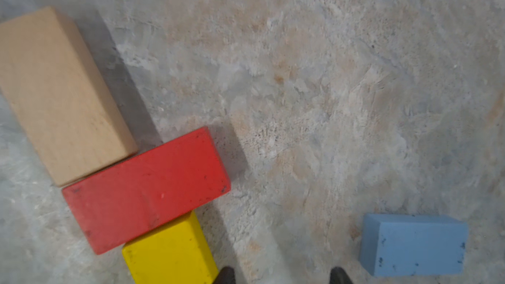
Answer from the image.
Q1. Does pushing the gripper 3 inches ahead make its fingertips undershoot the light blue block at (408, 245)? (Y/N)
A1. N

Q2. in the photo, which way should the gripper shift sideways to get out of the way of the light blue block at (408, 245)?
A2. left

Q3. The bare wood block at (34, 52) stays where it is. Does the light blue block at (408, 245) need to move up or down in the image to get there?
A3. up

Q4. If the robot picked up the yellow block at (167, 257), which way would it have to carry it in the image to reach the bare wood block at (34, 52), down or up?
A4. up

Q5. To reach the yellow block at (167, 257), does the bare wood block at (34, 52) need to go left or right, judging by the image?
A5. right

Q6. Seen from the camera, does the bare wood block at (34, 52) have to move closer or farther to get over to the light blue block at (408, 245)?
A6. farther

